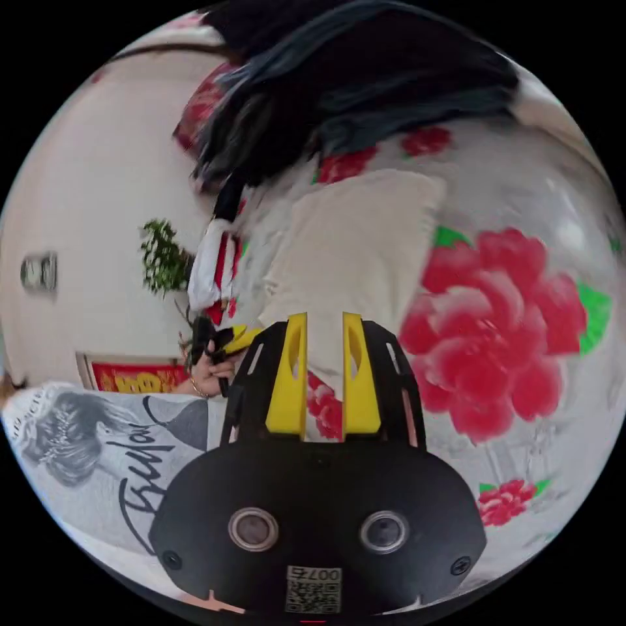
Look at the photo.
Which of the surface at 343,211 and the surface at 437,433 is at the front, depth-wise? Reply in plain English. Pretty sure it's the surface at 437,433.
What's the spatial distance between the surface at 238,308 and the surface at 340,173? Reply in plain English. Roughly 43.4 centimeters in a straight line.
From the camera's point of view, which is nearer: the surface at 400,195 or the surface at 238,308? Reply in plain English. Pretty sure it's the surface at 400,195.
Is the gap between the camera and the surface at 202,304 smaller than 110 centimeters? Yes
